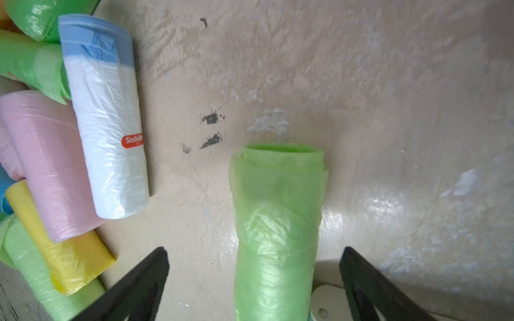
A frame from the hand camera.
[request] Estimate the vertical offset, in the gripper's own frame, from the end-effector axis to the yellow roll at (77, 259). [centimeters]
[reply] Go 10.0 centimeters down.
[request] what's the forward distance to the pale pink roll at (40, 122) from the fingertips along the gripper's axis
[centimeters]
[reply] Roughly 10.1 centimeters.
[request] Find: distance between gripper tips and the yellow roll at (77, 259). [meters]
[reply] That's about 0.238 meters.
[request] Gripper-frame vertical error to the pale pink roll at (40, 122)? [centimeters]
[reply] Move the gripper 4.2 centimeters up.
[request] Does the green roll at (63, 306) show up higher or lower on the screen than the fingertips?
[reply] In the photo, the green roll at (63, 306) appears lower than the fingertips.
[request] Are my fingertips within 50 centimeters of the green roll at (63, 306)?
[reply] yes
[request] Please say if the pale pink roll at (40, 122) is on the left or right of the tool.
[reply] Left, I think.
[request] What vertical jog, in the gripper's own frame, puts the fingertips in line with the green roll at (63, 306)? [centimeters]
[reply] It's 15.8 centimeters down.
